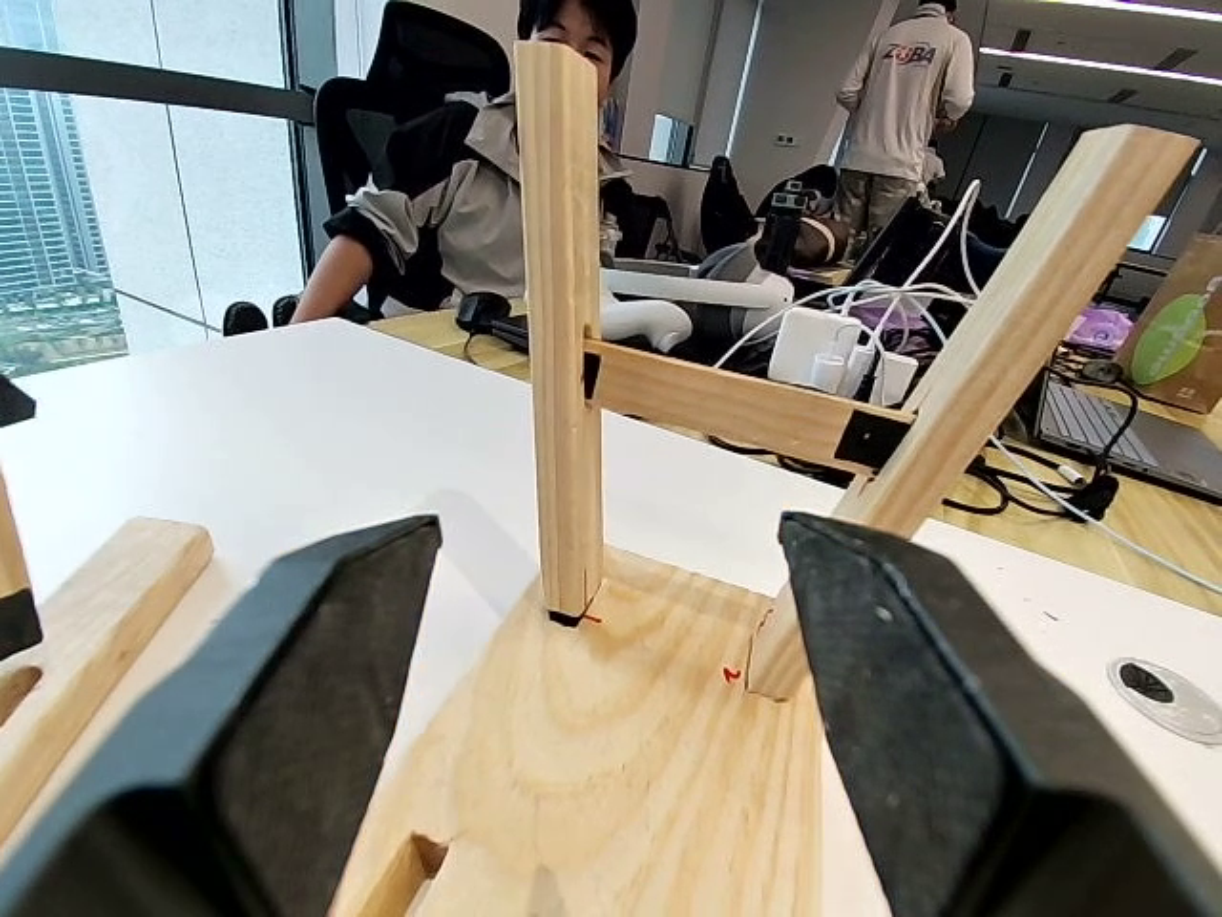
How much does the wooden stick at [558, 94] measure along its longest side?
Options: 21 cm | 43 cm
21 cm
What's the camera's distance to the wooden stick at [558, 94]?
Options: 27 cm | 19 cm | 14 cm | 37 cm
19 cm
